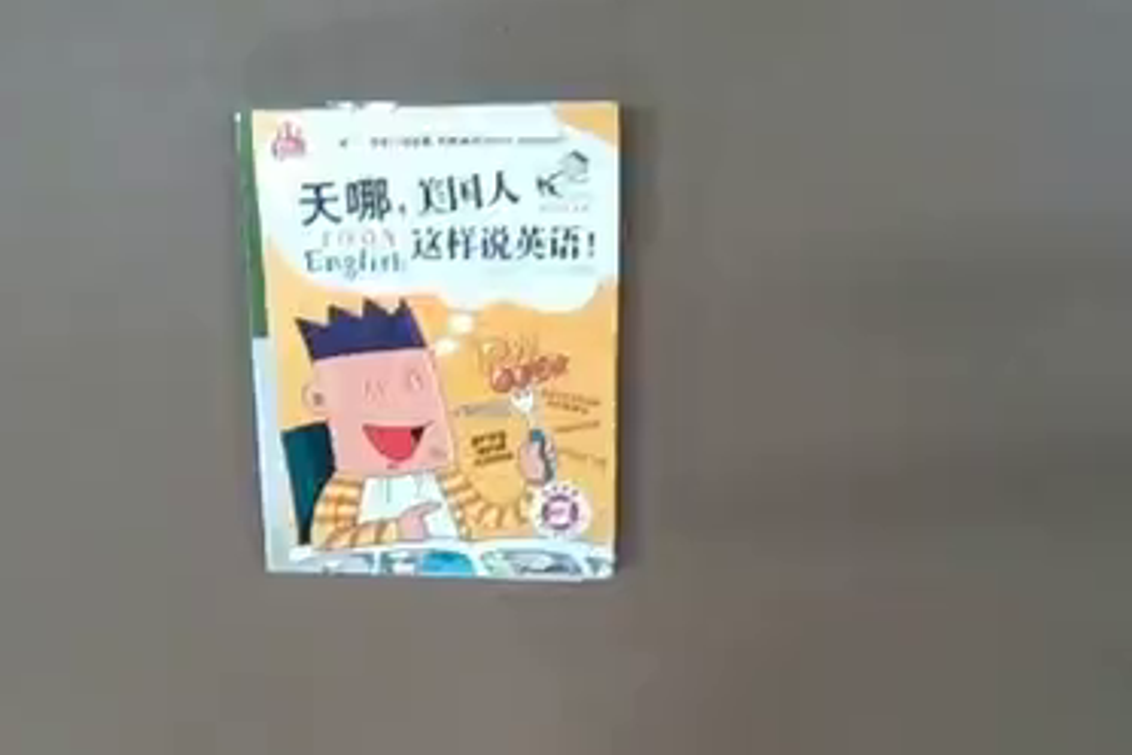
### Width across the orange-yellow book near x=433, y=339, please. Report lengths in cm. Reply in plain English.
The span of the orange-yellow book near x=433, y=339 from edge to edge is 18.4 centimetres.

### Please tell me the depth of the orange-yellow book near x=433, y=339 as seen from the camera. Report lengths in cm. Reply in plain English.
Seen from the camera, the orange-yellow book near x=433, y=339 lies at a depth of 58.8 centimetres.

